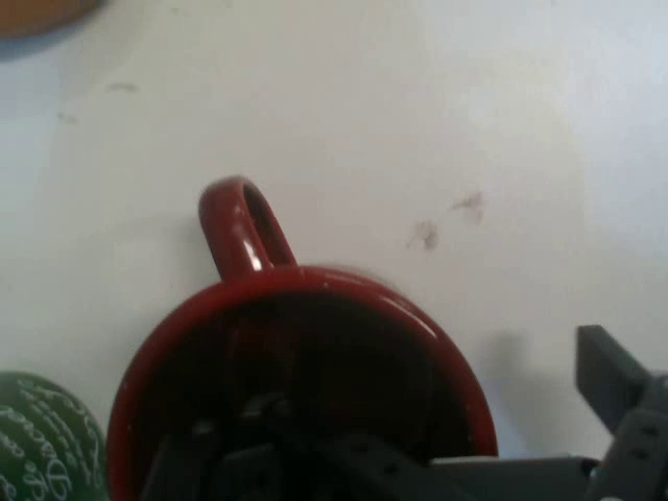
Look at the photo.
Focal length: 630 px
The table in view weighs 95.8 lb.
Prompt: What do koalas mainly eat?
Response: Eucalyptus leaves

Prompt: Estimate the distance from the camera to the spot at <99, 163>. Report lengths in cm. Round it.
Response: 25

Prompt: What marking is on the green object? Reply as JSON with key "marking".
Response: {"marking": "white cursive-style writing"}

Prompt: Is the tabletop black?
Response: No, it's whitish

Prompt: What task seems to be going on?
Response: Grasping a red mug

Prompt: Which object has the greater depth, the spot at <42, 444> or the spot at <53, 363>?
Response: spot at <53, 363>

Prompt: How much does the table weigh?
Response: 95.8 lb

